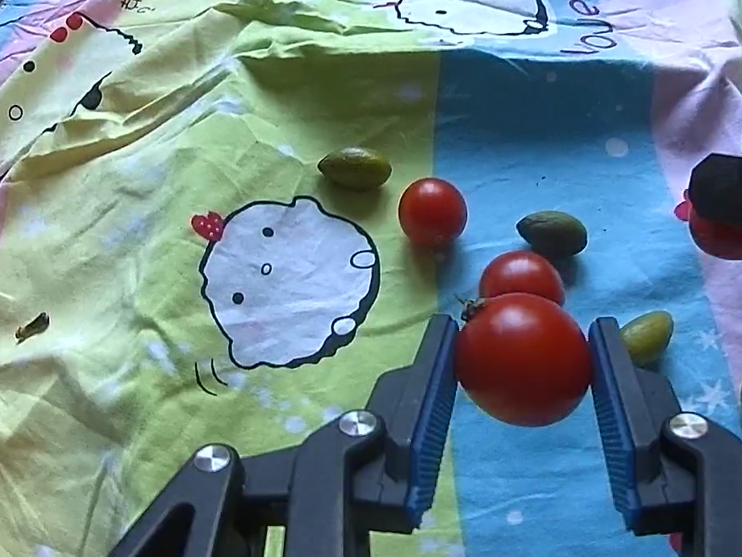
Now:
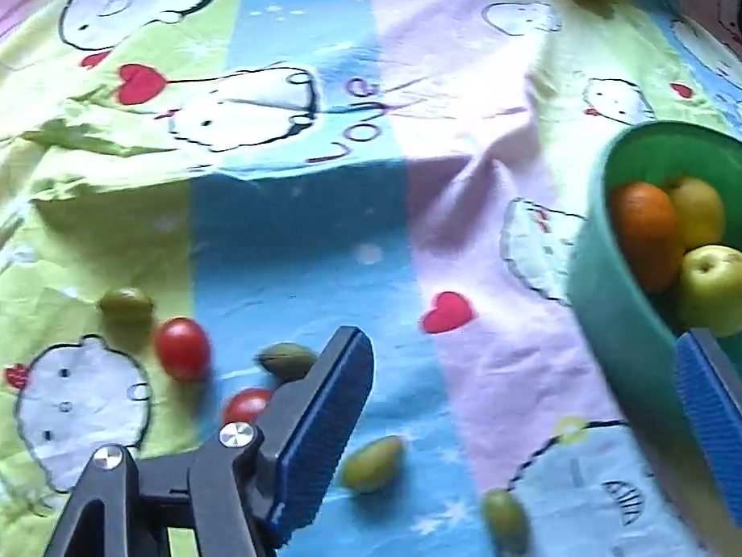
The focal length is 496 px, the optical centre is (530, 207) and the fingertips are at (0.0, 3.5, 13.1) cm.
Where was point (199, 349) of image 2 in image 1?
[456, 210]
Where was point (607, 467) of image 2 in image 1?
out of view
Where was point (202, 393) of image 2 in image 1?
[444, 264]
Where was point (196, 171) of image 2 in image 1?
[446, 45]
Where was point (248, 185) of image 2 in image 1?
[505, 63]
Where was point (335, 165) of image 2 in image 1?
[589, 58]
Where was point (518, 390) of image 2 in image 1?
out of view
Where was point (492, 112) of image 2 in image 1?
[709, 43]
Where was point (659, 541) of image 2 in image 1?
out of view
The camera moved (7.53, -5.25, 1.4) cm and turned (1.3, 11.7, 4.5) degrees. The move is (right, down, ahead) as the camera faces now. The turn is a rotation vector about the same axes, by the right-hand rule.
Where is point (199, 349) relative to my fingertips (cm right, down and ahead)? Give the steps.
Match in image 1: (456, 210)
Lens distortion: too large to triangulate
Depth by eye: about 17.3 cm
Right of the camera: about -14.3 cm
Down from the camera: about 6.1 cm
Offset = (right, down, depth) - fingertips = (-14.3, 6.1, 17.3) - (0.0, 3.5, 13.1) = (-14.3, 2.6, 4.2) cm
Between the fingers? no
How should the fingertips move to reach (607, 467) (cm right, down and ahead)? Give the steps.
Match in image 1: out of view, so can't triangulate
Depth by eye: about 18.9 cm
Right of the camera: about 3.3 cm
Down from the camera: about 11.1 cm
Offset = (right, down, depth) - fingertips = (3.3, 11.1, 18.9) - (0.0, 3.5, 13.1) = (3.3, 7.6, 5.8) cm
Between the fingers? no
